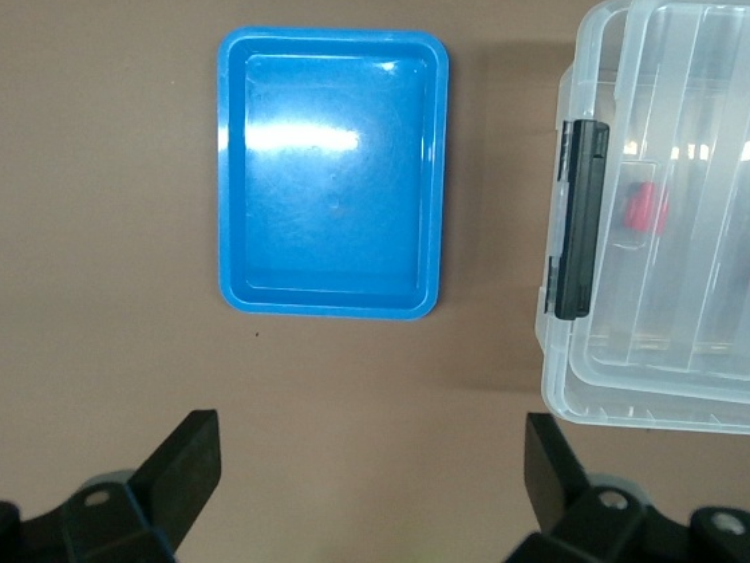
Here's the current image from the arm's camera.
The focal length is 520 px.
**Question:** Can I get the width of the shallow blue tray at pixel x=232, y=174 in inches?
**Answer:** About 10.5in, judging by the image.

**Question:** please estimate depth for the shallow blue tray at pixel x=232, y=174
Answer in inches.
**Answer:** I'd estimate 24.3in.

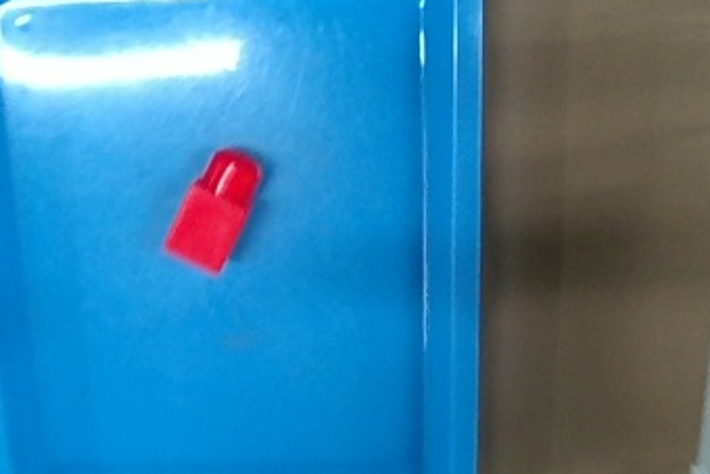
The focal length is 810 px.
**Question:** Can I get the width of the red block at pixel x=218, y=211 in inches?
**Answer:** About 1.3in, judging by the image.

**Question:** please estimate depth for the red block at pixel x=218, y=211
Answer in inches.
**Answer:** I'd estimate 15.7in.

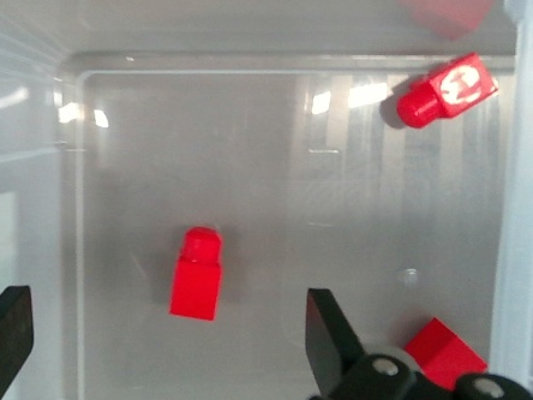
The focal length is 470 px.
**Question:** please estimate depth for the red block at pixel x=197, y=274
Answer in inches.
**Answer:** I'd estimate 12.2in.

